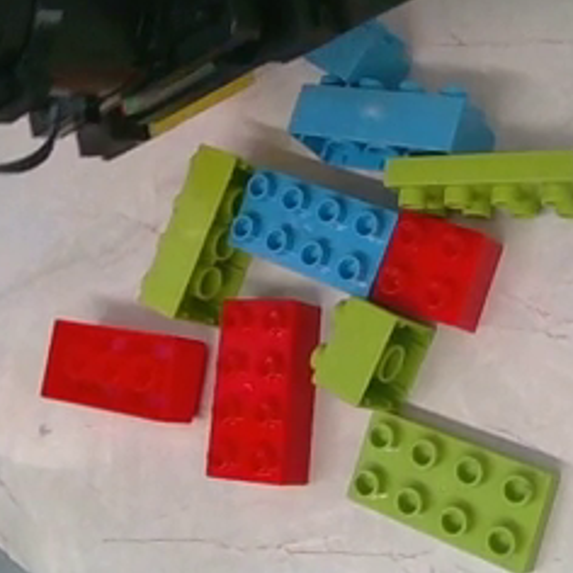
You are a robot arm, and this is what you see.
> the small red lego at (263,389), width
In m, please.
Close to 0.036m.
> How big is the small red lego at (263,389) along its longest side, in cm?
Roughly 6.3cm at its longest.
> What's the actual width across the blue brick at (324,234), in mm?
Just about 32mm.
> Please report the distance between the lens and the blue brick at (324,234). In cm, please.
I'd say 33.6cm.
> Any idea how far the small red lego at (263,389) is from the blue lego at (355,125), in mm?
Estimated: 98mm.
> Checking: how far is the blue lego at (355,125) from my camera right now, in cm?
Estimated at 32.4cm.
